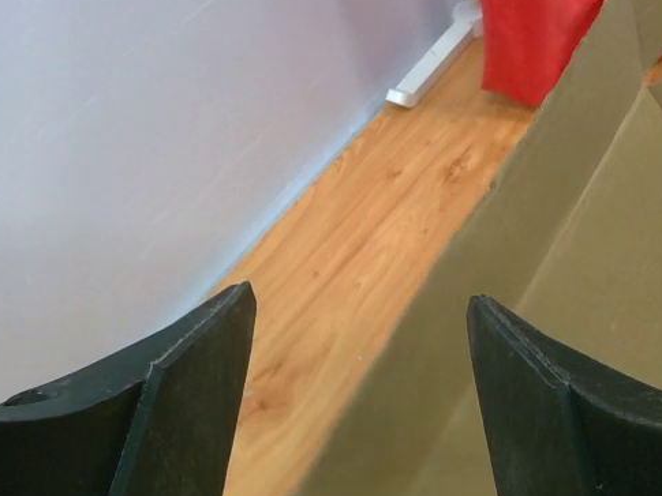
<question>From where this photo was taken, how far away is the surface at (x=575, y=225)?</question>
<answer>21.4 cm</answer>
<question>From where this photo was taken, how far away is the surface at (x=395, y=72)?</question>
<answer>70.0 cm</answer>
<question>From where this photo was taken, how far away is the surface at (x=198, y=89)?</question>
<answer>52.6 cm</answer>
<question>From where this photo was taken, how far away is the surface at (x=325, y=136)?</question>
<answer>66.2 cm</answer>
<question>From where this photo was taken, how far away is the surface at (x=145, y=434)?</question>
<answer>8.1 cm</answer>
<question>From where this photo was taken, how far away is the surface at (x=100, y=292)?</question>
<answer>54.0 cm</answer>
